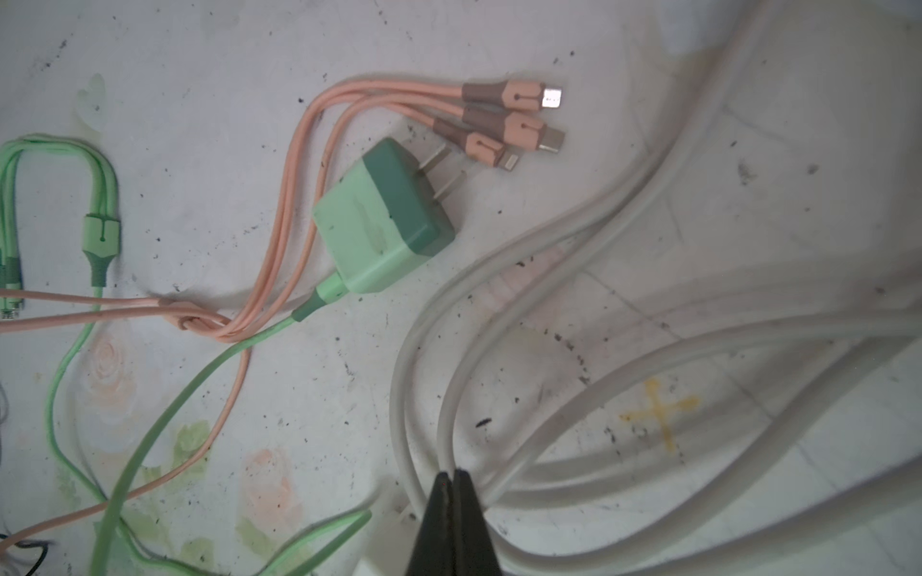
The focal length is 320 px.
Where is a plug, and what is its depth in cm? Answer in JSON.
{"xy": [523, 130], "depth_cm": 12.1}
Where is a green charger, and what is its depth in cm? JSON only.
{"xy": [382, 222], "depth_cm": 12.1}
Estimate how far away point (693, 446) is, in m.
0.115
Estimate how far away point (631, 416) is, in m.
0.121
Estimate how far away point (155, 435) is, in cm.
20.4
